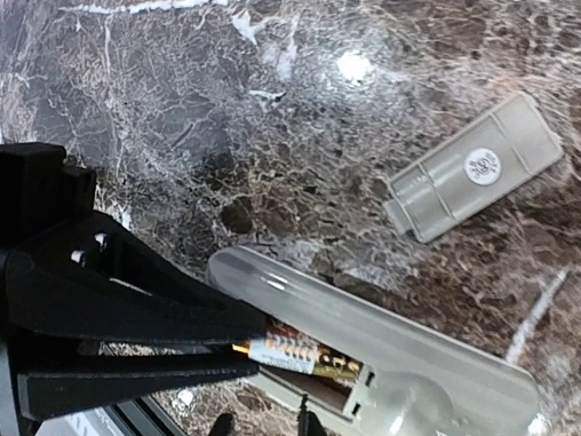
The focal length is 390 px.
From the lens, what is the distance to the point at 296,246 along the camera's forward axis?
0.490 feet

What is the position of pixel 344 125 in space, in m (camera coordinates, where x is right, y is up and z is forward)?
(0.020, 0.033, 0.136)

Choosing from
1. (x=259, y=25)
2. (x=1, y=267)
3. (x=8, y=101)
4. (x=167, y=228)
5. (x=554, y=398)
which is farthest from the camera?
(x=8, y=101)

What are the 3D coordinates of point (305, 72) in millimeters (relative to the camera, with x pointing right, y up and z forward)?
(6, 55, 142)

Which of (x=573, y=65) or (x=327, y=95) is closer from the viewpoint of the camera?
(x=573, y=65)

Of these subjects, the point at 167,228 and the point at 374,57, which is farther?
the point at 167,228

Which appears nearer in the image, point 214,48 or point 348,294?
point 348,294

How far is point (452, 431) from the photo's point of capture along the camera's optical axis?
0.322ft

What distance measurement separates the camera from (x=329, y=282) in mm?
144

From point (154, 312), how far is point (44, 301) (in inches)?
1.23

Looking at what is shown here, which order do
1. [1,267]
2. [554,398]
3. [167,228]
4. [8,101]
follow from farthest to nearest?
[8,101]
[167,228]
[554,398]
[1,267]

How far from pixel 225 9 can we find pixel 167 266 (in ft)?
0.378

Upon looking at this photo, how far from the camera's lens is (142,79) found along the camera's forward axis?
0.189 m

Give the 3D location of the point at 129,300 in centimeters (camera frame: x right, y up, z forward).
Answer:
(-4.4, -2.2, 9.9)

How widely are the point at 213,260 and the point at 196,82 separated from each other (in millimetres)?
82

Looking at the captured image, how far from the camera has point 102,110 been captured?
0.209 metres

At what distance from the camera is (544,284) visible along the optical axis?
0.346ft

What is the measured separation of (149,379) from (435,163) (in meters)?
0.111

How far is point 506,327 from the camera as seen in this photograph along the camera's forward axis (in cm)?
11.2

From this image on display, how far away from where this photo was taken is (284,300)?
0.132m

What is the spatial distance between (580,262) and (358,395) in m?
0.084

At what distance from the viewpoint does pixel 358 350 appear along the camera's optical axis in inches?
4.65

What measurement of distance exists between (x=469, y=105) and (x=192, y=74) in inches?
4.77
